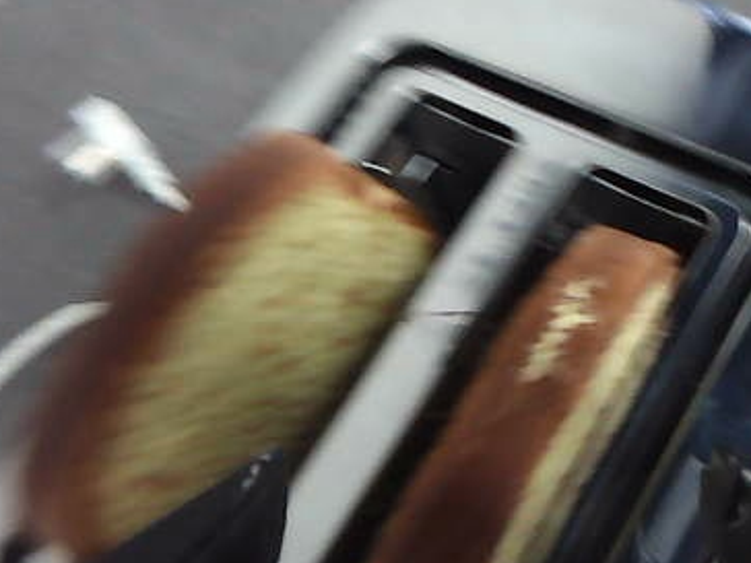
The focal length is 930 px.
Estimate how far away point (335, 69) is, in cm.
26.5
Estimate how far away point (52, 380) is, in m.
0.200
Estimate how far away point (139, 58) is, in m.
0.523
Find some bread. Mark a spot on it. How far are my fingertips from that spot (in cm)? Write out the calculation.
Where the fingertips would meet: at (495, 478), depth ≈ 13.3 cm
Bread: at (223, 341), depth ≈ 20.6 cm
Ahead = object depth - fingertip depth = 20.6 - 13.3 = 7.3 cm
Right of the fingertips ≈ -6.0 cm
Down from the fingertips ≈ -1.6 cm
Straight-line distance = √(ahead² + right² + down²) = √(7.3² + (-6.0)² + (-1.6)²) = 9.6 cm
